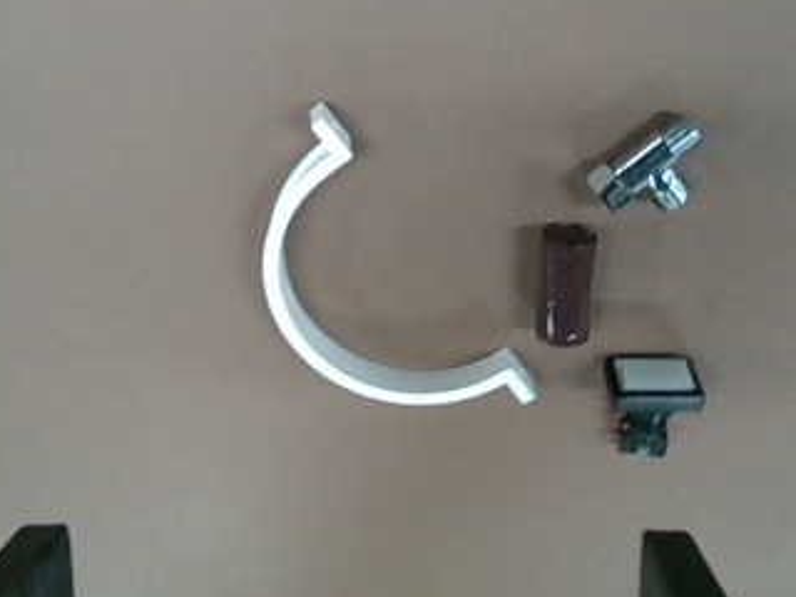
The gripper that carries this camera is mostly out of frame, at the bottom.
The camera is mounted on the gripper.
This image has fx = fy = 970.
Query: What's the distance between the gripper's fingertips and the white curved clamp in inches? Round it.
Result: 15
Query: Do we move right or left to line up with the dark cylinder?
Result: right
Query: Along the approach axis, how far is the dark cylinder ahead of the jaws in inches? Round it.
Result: 13
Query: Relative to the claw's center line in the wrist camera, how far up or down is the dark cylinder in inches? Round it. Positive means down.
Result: -1
